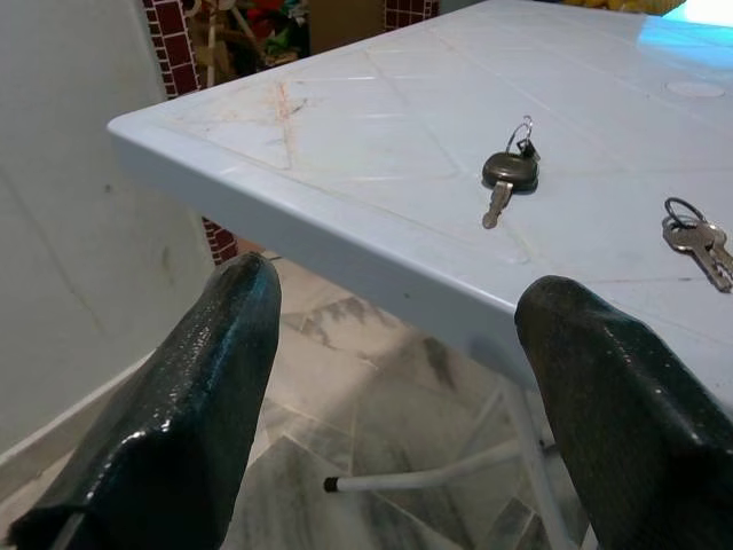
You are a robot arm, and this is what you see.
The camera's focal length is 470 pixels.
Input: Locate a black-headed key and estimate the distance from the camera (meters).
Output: (506, 172), 0.27 m
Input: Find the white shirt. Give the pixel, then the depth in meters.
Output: I can't find the white shirt in this picture.
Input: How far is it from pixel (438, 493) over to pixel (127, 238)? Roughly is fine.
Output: 0.75 m
